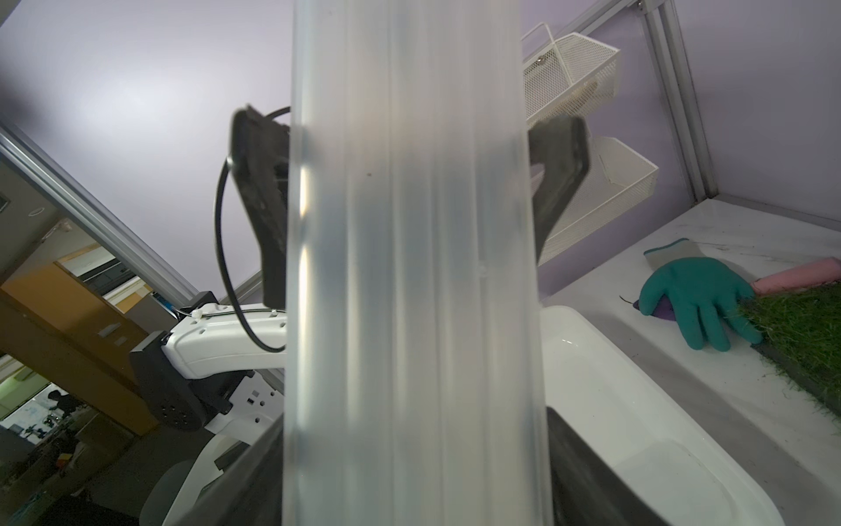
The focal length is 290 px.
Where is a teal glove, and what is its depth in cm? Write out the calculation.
Position in the image: (705, 289)
Edge pixels: (684, 338), (732, 271)
Span in the image = √((732 - 684)² + (338 - 271)²) = 82 px
Actual span ≈ 12.0 cm
Depth = focal length · actual span / span in the image = 290 · 12.0 / 82 = 42.4 cm
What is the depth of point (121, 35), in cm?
49.4
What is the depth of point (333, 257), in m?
0.073
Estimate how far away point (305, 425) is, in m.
0.070
